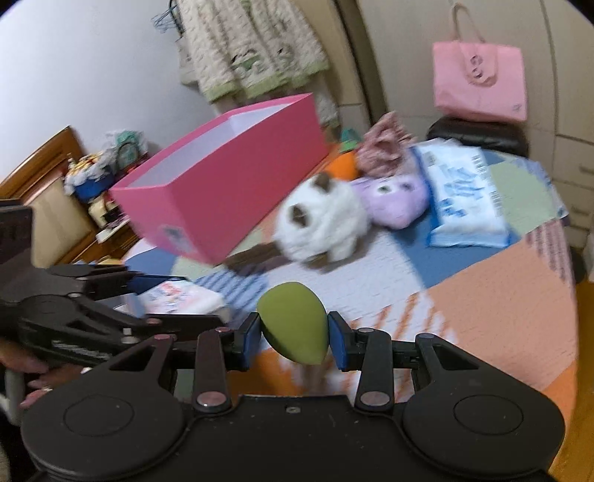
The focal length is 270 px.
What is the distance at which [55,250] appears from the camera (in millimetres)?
944

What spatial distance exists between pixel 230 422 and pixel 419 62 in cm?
111.9

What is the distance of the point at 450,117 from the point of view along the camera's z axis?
0.746m

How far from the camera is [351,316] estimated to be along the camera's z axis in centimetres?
20.1

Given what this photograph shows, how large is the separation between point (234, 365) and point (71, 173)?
1.311 metres

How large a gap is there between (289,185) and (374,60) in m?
0.927

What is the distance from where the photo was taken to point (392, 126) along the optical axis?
0.296 meters

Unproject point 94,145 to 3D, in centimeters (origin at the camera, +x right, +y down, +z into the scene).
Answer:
(-101.6, -57.7, 106.5)

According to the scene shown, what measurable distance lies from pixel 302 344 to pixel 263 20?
47.52 inches

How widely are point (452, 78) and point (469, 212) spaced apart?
0.776 m

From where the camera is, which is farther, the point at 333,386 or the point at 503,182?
the point at 503,182

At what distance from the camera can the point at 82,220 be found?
1020mm

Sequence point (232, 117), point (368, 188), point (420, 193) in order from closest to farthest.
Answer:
point (420, 193)
point (368, 188)
point (232, 117)

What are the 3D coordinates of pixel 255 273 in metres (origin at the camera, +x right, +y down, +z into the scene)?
(-0.036, 0.016, 0.273)

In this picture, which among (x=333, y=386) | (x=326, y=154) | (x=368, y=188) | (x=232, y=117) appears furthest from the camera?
(x=232, y=117)

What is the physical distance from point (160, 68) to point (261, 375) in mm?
1637

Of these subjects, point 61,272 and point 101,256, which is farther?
point 101,256

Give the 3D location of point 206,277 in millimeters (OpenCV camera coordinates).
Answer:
(-94, 22, 294)

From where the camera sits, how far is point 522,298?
0.155 meters

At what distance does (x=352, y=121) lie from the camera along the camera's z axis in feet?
4.029

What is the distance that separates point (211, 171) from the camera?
0.889ft

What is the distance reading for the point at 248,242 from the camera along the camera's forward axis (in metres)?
0.321

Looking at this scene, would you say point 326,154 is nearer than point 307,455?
No
